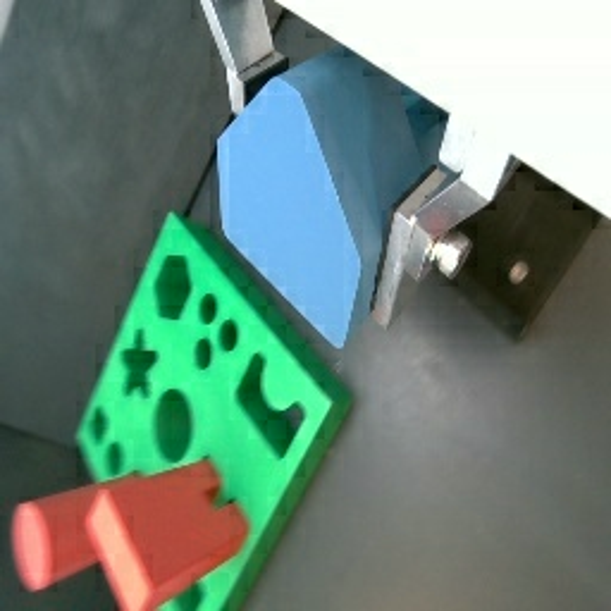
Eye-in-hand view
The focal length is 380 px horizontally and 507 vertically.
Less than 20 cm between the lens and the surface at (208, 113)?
No
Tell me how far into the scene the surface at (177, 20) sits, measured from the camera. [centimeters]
37.6
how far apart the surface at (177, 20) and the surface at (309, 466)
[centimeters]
35.1
